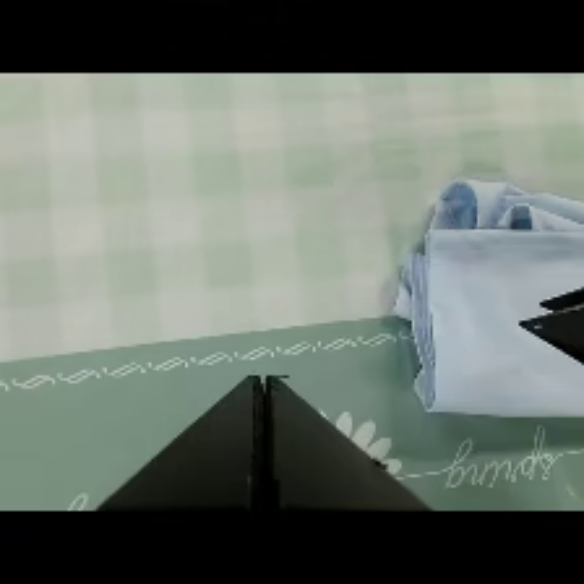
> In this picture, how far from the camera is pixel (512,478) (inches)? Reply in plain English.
Pixel (512,478) sits 20 inches from the camera.
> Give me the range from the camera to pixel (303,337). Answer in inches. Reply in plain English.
Pixel (303,337) lies at roughly 20 inches from the camera.
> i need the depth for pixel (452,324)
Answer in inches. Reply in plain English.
Along the camera's viewing axis, pixel (452,324) is 19 inches out.
